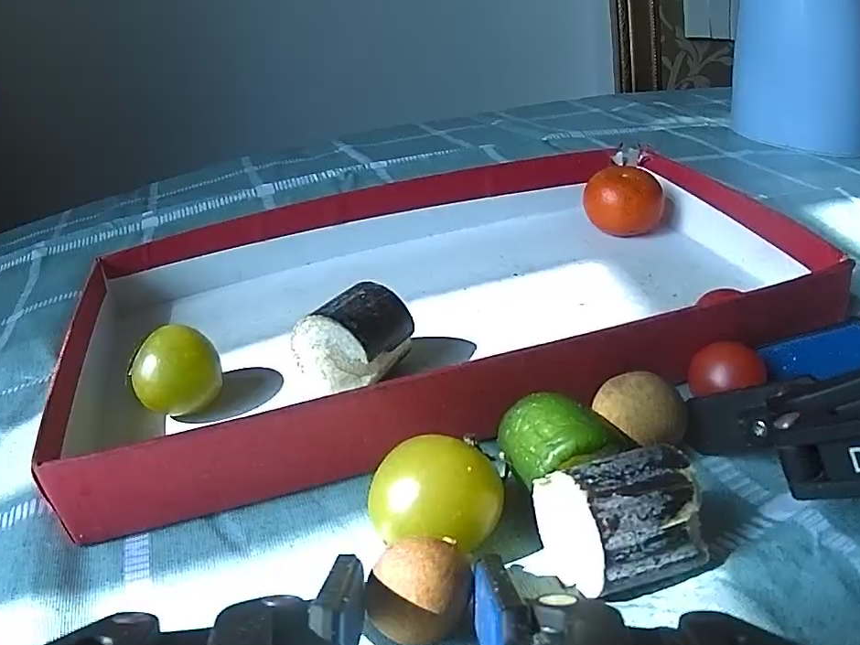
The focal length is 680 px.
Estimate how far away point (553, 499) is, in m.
0.164
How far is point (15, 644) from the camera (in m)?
0.163
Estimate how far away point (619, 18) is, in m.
0.932
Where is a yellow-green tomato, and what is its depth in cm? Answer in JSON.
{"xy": [435, 489], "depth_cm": 16.9}
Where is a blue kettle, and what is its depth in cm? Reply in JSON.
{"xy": [802, 31], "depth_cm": 45.6}
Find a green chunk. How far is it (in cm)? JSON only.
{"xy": [552, 430], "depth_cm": 18.0}
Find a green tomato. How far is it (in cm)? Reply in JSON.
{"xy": [173, 368], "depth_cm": 23.3}
